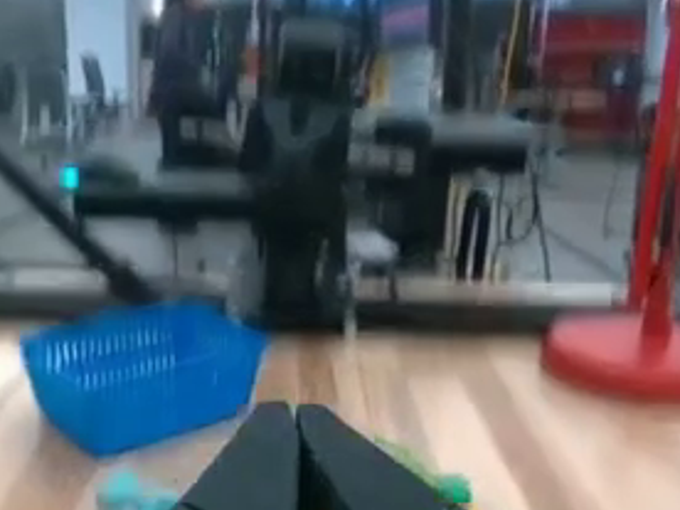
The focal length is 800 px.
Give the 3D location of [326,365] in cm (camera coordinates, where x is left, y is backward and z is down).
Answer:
(1.4, -68.3, 9.5)

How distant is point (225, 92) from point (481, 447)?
1.014ft

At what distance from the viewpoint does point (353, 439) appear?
0.304 feet

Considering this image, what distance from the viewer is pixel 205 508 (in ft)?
0.23

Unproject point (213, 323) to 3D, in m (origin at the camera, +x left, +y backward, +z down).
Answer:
(0.099, -0.609, 0.053)

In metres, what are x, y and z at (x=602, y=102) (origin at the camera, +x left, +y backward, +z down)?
(-1.425, -4.757, -0.839)

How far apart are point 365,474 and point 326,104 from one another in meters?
0.53

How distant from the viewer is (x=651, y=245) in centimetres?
67.8

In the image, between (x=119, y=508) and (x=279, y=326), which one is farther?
(x=279, y=326)

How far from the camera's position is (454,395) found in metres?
0.64

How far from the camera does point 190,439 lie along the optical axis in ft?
1.75

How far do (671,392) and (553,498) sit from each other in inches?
7.68

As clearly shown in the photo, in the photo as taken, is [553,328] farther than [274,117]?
Yes

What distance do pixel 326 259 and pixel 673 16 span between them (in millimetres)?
342

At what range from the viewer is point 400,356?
2.341 ft

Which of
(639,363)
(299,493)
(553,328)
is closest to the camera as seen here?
(299,493)

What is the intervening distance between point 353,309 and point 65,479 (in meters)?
0.35

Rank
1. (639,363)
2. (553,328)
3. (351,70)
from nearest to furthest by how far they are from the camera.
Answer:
(351,70) → (639,363) → (553,328)

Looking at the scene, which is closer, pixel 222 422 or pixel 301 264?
pixel 222 422

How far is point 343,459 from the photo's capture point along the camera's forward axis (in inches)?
3.40

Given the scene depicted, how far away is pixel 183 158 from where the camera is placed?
60.0 cm

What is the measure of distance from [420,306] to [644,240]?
21.2 centimetres

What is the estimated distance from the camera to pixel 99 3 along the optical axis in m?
4.57
